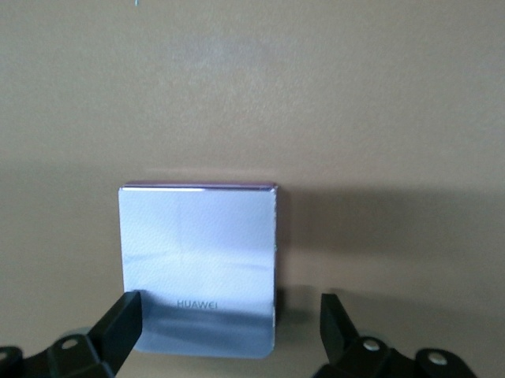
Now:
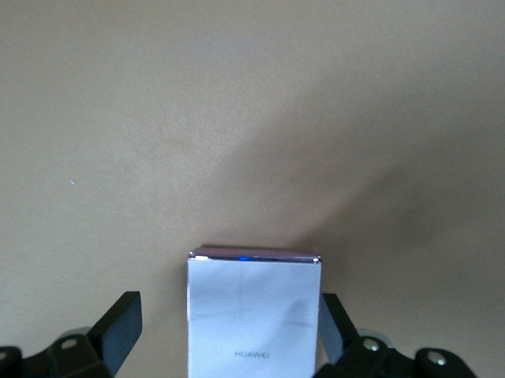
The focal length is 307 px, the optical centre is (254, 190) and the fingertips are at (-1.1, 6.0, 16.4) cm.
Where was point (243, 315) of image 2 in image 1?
[184, 256]
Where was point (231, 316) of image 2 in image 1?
[170, 257]
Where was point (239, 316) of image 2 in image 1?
[179, 258]
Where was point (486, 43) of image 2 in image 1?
out of view
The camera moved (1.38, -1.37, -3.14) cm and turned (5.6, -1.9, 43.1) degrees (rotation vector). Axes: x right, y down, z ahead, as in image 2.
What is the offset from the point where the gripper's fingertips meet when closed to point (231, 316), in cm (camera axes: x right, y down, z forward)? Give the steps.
Match in image 1: (170, 257)
Lens distortion: small
Corrected for the turn = (170, 257) rotated by (-5.6, 1.9, -43.1) degrees = (258, 323)
Disparity in x = 258 − 231 = 27 px
Pixels from centre = 258 − 254 = 4 px
Depth = (focal length × move right − pixels from centre × move ahead) / disparity = (307 × 1.38 − 4 × (-3.14)) / 27 = (423.66 − (-12.56)) / 27 = 436.22 / 27 = 16.2 cm
Right of the camera = (x − centre x) × depth / focal length = (231 − 254) × 16.2 / 307 = -1.2 cm
Down from the camera = (y − centre y) × depth / focal length = (316 − 190) × 16.2 / 307 = 6.6 cm
Offset = (right, down, depth) − fingertips = (-1.2, 6.6, 16.2) − (-1.1, 6.0, 16.4) = (-0.1, 0.6, -0.2) cm
Would closing now pinch that exact spot? yes
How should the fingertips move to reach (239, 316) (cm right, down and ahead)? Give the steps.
Match in image 1: (179, 258)
Lens distortion: small
Corrected for the turn = (179, 258) rotated by (-5.6, 1.9, -43.1) degrees = (266, 318)
Disparity in x = 266 − 239 = 27 px
Pixels from centre = 266 − 254 = 12 px
Depth = (focal length × move right − pixels from centre × move ahead) / disparity = (307 × 1.38 − 12 × (-3.14)) / 27 = (423.66 − (-37.68)) / 27 = 461.34 / 27 = 17.1 cm
Right of the camera = (x − centre x) × depth / focal length = (239 − 254) × 17.1 / 307 = -0.8 cm
Down from the camera = (y − centre y) × depth / focal length = (316 − 190) × 17.1 / 307 = 7.0 cm
Offset = (right, down, depth) − fingertips = (-0.8, 7.0, 17.1) − (-1.1, 6.0, 16.4) = (0.3, 1.0, 0.7) cm
Would closing now pinch that exact spot? maybe
